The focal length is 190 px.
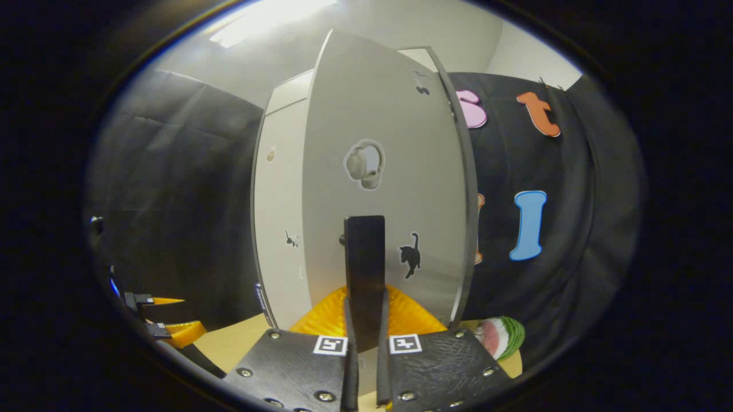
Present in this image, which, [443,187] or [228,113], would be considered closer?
[443,187]

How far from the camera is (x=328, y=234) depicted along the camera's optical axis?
136mm

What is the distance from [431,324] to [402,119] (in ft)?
0.654

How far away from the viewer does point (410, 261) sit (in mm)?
165

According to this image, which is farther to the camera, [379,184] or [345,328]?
[379,184]

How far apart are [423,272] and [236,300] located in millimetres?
587

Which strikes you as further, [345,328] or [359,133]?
[359,133]

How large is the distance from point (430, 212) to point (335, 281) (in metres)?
0.114

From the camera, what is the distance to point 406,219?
16.4 centimetres

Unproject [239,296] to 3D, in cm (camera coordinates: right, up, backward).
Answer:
(-40.3, -30.7, -41.2)

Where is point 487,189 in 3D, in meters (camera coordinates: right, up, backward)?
(0.300, 0.061, -0.388)

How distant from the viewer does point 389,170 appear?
0.157 m

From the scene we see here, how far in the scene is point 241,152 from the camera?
413mm

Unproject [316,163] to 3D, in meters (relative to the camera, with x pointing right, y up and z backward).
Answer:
(-0.040, 0.041, -0.135)

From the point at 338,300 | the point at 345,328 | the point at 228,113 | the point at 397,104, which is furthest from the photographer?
the point at 228,113

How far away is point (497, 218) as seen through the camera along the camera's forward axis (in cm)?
38.4

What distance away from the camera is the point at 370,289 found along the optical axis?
0.124m

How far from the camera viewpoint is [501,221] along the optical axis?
382 millimetres

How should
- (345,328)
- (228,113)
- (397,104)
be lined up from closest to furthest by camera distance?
1. (345,328)
2. (397,104)
3. (228,113)

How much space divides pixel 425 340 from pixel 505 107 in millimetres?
653

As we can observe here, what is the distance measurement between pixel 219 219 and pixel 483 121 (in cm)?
77.6

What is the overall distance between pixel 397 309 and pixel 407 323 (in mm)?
17

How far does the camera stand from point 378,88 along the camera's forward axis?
0.511 ft
